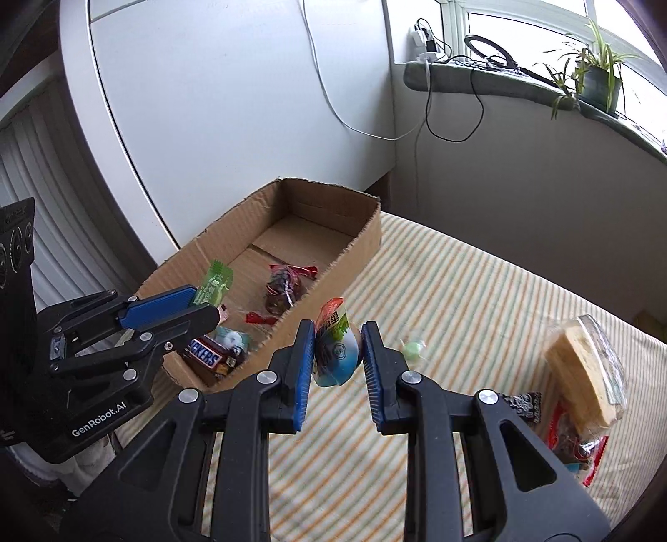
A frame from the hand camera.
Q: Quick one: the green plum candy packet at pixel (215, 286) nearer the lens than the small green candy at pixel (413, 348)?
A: Yes
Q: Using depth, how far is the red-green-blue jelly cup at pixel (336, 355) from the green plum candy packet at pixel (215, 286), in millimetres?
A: 96 mm
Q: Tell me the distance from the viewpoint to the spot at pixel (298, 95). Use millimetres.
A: 371 mm
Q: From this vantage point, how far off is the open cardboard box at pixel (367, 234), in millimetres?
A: 247 mm
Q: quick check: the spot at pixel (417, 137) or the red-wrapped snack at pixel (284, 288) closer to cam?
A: The red-wrapped snack at pixel (284, 288)
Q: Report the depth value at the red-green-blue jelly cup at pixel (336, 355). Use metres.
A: 0.098 m
